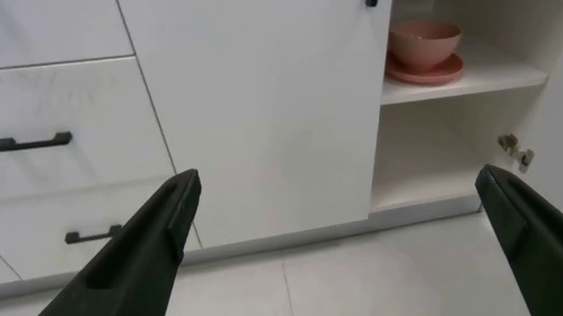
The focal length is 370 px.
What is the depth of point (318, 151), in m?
0.70
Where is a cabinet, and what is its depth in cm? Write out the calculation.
Pixel: (262, 109)
Opposite edges: (161, 122), (377, 122)
Span in the image = 377 - 161 = 216 px
Physical span ≈ 37.8 cm
Depth = focal length × physical span / span in the image = 370 × 37.8 / 216 = 64.7 cm
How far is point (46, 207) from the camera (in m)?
0.64
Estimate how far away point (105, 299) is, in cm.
7.5
